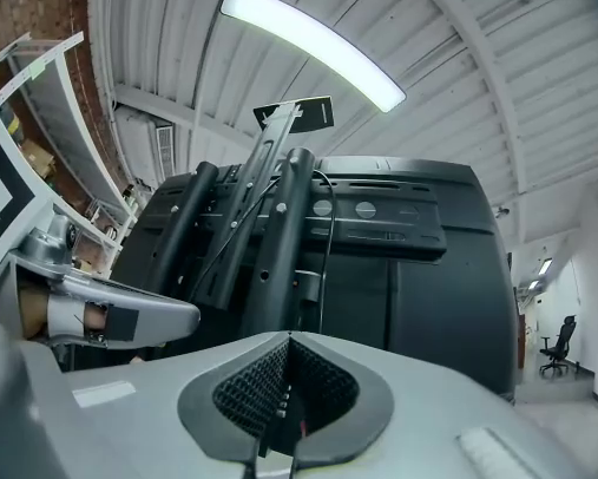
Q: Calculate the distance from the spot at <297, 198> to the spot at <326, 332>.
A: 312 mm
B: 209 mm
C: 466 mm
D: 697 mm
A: B
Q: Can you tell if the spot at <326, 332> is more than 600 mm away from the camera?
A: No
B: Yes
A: A
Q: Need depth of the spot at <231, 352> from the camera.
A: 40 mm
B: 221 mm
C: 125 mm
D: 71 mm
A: D
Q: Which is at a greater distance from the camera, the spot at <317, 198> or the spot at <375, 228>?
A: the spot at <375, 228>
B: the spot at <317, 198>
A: B
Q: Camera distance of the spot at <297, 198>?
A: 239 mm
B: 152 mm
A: A
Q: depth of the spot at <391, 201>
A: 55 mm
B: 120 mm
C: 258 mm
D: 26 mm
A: C
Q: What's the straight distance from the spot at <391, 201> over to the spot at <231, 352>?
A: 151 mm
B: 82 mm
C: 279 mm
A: C
